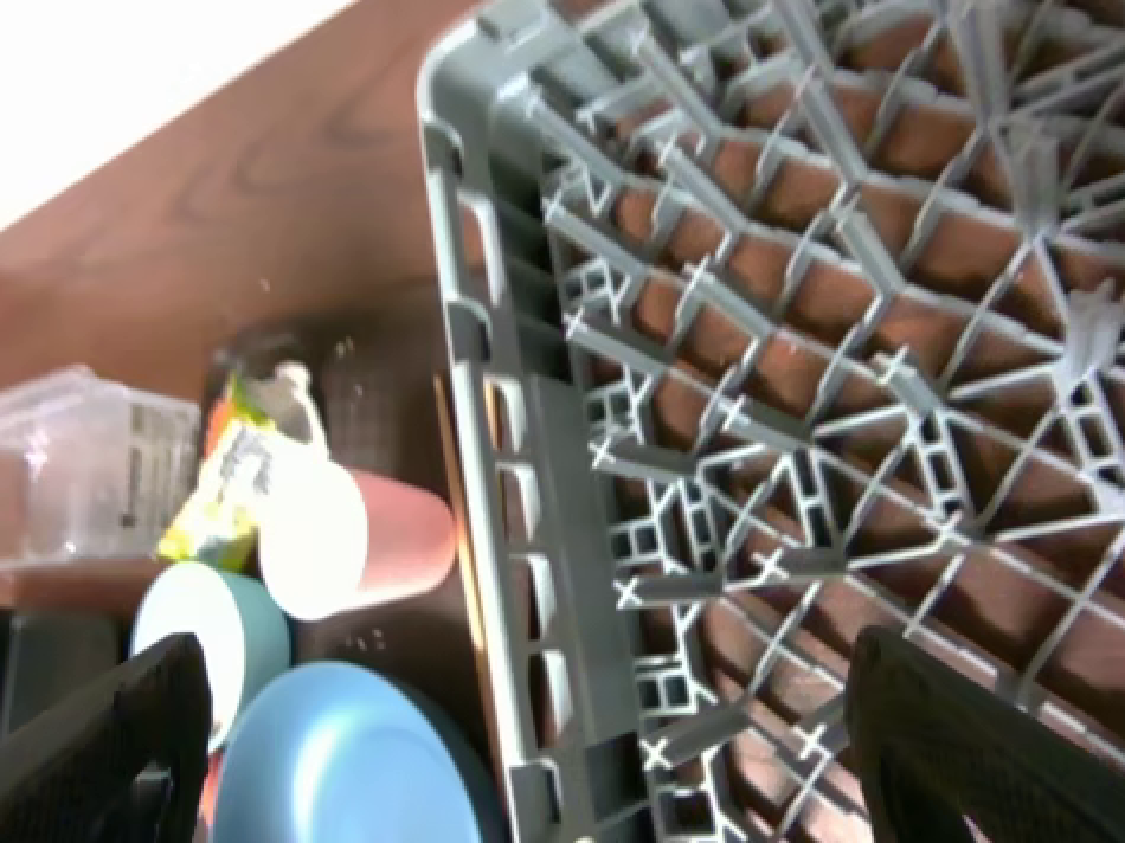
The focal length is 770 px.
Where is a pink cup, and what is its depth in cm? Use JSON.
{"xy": [358, 531], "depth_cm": 36.5}
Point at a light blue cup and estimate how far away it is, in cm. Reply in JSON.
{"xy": [204, 602], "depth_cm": 50.0}
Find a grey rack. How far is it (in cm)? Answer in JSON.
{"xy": [626, 110], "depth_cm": 40.3}
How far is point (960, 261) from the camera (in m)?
0.30
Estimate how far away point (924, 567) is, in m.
0.29
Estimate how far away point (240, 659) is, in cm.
45.4
